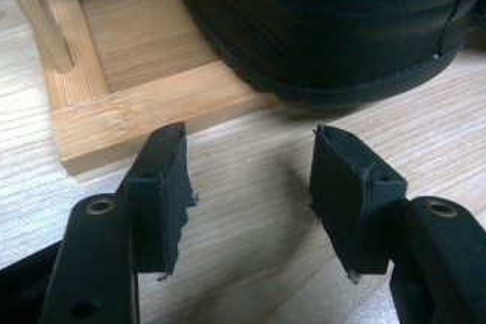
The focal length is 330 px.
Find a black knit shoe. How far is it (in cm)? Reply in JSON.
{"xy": [334, 31], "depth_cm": 8.2}
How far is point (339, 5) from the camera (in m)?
0.077
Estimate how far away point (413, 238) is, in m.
0.062
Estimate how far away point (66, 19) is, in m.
0.134
